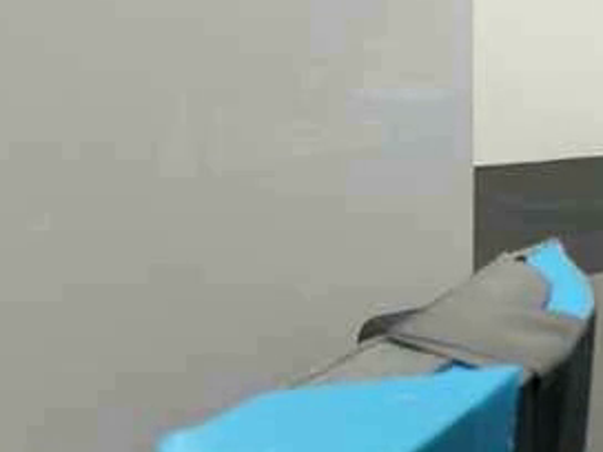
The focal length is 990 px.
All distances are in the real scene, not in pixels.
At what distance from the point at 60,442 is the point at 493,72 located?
0.878 metres

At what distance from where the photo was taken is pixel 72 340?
384 millimetres

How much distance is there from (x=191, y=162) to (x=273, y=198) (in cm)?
3.7

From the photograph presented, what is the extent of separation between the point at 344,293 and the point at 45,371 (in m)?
0.121

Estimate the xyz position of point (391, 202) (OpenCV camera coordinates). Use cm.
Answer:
(3.8, -1.0, 42.2)

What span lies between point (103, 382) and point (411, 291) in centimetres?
13.4

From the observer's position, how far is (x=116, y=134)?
371 millimetres

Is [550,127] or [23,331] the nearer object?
[23,331]

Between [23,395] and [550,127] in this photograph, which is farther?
[550,127]

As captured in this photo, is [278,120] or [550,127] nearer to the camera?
[278,120]

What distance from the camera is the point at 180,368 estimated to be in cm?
40.4

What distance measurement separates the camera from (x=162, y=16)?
366 mm

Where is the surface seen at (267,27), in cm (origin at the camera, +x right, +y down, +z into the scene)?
(-1.3, -7.7, 38.2)

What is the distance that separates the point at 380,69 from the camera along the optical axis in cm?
40.5

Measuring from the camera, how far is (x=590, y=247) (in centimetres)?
86.6

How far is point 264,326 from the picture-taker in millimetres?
414

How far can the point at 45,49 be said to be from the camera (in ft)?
1.163

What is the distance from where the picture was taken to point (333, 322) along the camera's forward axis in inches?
16.76

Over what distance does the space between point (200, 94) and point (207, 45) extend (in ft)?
0.061

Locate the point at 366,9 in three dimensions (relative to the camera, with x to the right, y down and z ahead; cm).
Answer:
(2.6, -8.8, 39.7)

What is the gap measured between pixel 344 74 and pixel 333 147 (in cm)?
3.0
